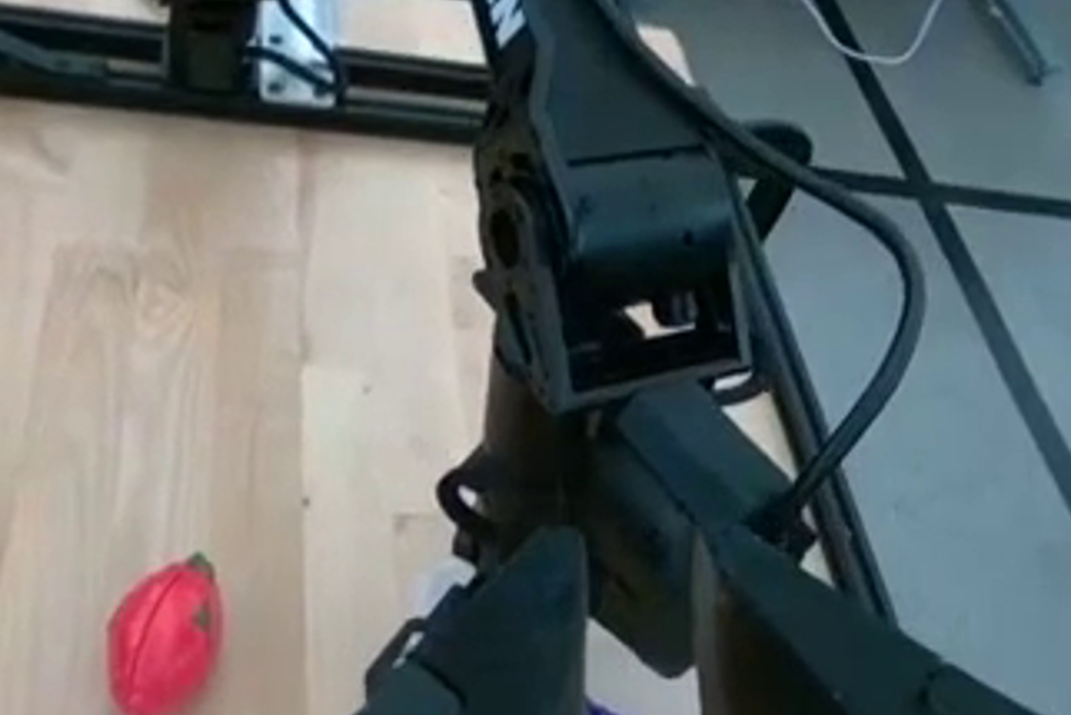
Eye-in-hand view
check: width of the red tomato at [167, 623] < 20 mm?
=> No.
